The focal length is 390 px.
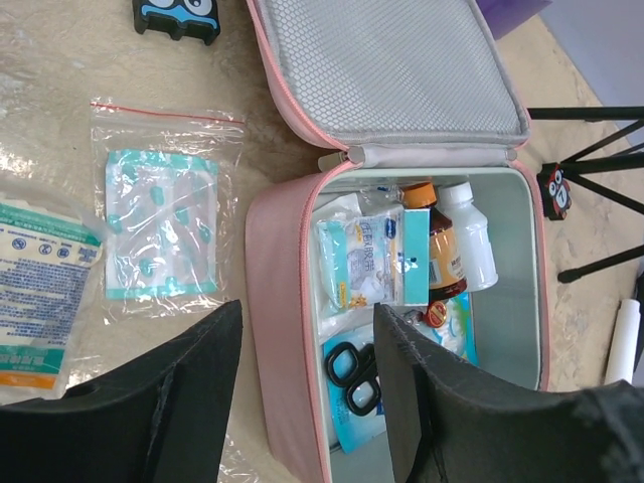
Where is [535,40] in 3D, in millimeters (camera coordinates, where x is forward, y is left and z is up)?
(511, -273, 269)

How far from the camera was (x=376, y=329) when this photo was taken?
0.451 feet

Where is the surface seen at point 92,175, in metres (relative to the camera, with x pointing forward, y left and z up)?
(0.221, 0.135, 0.039)

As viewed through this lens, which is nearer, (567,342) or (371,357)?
(371,357)

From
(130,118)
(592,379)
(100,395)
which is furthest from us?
(592,379)

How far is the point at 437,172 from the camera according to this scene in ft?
0.907

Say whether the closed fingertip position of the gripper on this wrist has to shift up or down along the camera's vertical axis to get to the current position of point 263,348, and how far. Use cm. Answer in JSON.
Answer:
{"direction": "down", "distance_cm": 4.5}

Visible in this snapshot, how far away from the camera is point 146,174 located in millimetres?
233

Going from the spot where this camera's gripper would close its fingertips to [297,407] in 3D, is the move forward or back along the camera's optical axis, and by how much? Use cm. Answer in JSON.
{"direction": "forward", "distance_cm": 8.3}

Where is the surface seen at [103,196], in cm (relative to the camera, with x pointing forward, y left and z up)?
(22.4, 13.0, 2.8)

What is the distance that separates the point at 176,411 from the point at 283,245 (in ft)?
0.477

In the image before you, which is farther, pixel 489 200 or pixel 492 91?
pixel 489 200

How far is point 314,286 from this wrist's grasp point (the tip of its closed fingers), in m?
0.125

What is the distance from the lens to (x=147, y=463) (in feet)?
0.223

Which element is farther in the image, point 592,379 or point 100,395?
point 592,379

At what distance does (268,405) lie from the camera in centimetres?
26.9

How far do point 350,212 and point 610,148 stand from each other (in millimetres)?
597

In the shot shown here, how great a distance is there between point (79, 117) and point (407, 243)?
9.10 inches

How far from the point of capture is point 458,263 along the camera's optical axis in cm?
33.6

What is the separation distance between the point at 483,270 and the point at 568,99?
0.377 meters

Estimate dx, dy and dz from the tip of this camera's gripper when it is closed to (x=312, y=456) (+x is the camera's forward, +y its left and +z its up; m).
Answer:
(0.077, 0.001, -0.098)

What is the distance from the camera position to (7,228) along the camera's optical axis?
0.625 feet

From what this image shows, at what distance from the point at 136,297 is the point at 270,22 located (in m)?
0.180

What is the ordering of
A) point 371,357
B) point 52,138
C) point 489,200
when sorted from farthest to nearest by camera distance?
point 489,200 → point 371,357 → point 52,138

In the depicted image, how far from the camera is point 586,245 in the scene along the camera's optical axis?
1.982 feet

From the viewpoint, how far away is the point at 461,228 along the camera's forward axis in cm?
34.9

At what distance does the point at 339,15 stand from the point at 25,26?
0.594 ft
